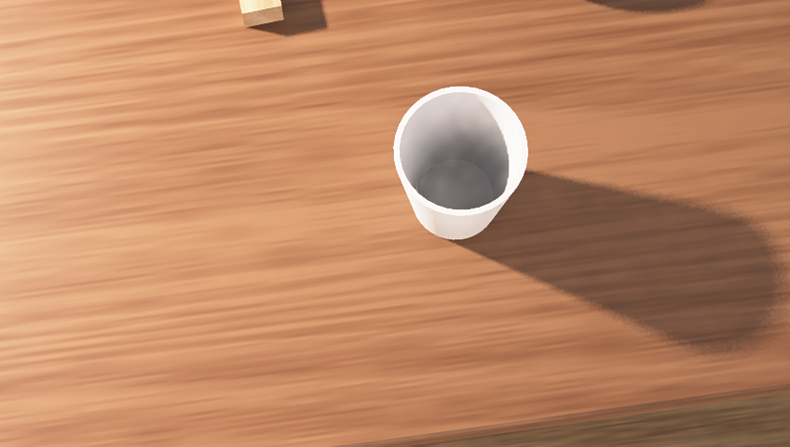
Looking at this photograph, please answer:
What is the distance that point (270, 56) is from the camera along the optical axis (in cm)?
119.6

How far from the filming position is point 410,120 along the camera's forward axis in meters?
1.085

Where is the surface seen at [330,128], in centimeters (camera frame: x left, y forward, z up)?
(3.8, 118.5, 5.6)

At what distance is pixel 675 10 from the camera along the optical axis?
47.35 inches

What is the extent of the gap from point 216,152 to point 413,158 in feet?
0.414

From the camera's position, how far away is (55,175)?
117.8 centimetres

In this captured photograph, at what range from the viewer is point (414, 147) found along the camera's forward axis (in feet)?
3.678

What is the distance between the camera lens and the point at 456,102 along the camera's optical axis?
109.8 cm

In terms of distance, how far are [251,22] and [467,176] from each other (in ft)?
0.521

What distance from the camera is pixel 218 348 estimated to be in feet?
3.784

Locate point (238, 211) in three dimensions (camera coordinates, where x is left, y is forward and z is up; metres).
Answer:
(0.092, 1.173, 0.007)

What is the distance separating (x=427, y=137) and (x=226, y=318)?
0.158m

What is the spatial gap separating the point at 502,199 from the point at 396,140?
0.066 meters

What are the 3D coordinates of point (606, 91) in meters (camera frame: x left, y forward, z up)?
(-0.125, 1.191, 0.078)

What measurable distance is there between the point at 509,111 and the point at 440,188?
0.344ft

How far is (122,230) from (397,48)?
0.196m

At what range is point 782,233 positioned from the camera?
1.170 meters

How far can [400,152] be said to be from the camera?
108.0 cm
